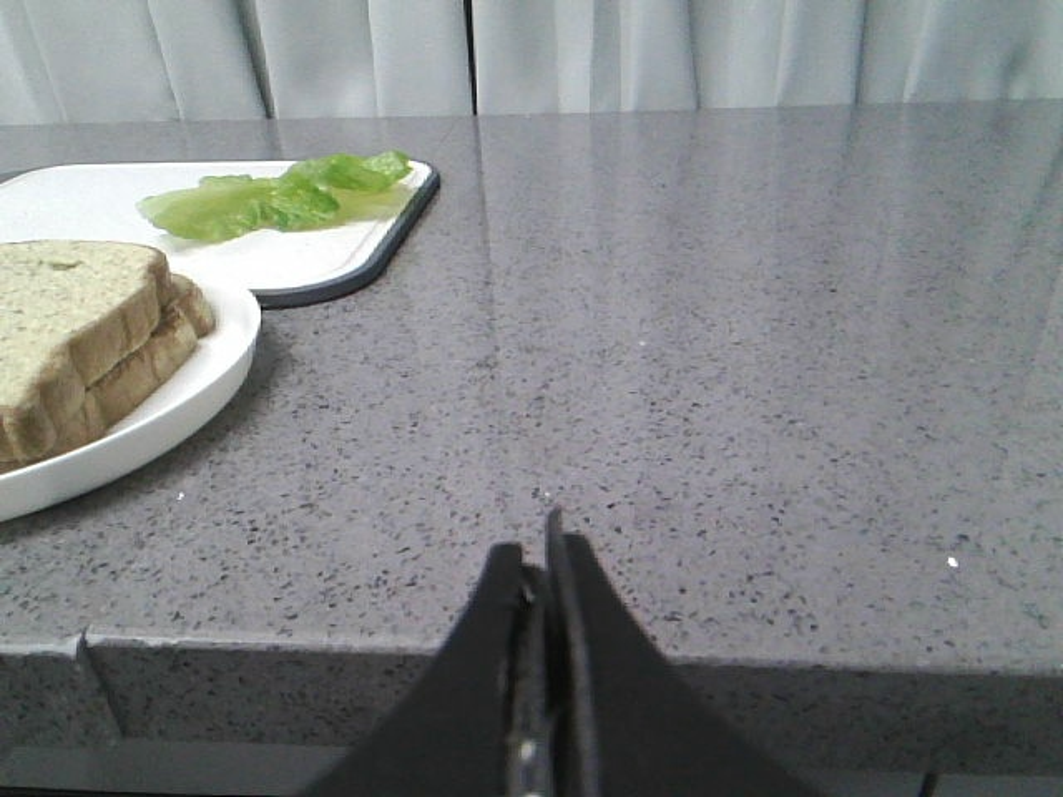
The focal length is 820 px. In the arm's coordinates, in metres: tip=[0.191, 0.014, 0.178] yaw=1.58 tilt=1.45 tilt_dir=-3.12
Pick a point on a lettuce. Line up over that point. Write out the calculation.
Lettuce: at (274, 195)
Spot straight below the gripper: below the picture
Error right in the picture: about -0.154 m
Error up in the picture: about 0.377 m
Picture right, in the arm's axes = (cos(yaw), sin(yaw)) = (cos(1.58), sin(1.58)) = (-0.009, 1.000)
Picture up, in the arm's axes = (-sin(yaw), cos(yaw)) = (-1.000, -0.009)
Move = error right * picture right + error up * picture up = -0.154 * (-0.009, 1.000) + 0.377 * (-1.000, -0.009) = (-0.376, -0.157) m
New position = tip + move = (0.191, 0.014) + (-0.376, -0.157) = (-0.185, -0.143) m
Length of the move = sqrt((-0.376)^2 + (-0.157)^2) = 0.407 m
Lined up before the move (within 0.02 m)? 0.407 >= 0.02, so no
